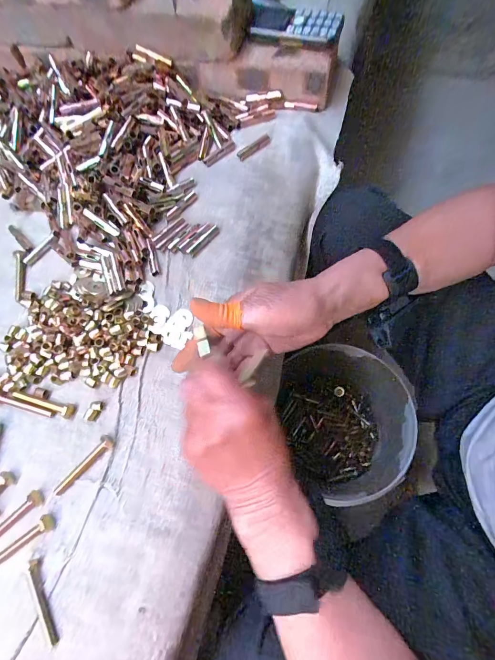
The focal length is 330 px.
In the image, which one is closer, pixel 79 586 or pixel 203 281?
pixel 79 586

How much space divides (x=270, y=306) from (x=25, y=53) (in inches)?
21.89

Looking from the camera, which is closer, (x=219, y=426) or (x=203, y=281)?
(x=219, y=426)

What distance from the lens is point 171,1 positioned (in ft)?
1.248

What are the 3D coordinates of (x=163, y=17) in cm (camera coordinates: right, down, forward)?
(-10.1, -37.7, 40.4)

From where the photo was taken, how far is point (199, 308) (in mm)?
270

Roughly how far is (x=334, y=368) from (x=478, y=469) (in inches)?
16.20

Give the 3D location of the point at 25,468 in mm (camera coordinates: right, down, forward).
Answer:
(-212, 133, 321)

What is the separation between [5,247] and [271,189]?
0.334 metres

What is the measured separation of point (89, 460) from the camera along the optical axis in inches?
12.55

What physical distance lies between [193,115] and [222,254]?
187 millimetres

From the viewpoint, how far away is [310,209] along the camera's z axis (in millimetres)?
444

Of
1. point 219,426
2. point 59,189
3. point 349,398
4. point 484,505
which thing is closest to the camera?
point 219,426

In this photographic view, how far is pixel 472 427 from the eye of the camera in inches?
15.12

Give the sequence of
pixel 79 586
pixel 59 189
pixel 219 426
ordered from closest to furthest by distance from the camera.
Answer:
pixel 219 426 < pixel 79 586 < pixel 59 189

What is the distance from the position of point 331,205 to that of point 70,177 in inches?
12.87

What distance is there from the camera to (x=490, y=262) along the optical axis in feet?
1.151

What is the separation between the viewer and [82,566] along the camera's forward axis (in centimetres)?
28.6

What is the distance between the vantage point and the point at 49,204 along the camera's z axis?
0.408 m

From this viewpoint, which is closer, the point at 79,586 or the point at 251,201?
the point at 79,586

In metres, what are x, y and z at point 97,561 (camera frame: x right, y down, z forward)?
(-0.129, 0.198, 0.287)

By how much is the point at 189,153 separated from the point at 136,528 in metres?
0.422

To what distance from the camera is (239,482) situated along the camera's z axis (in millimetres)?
258
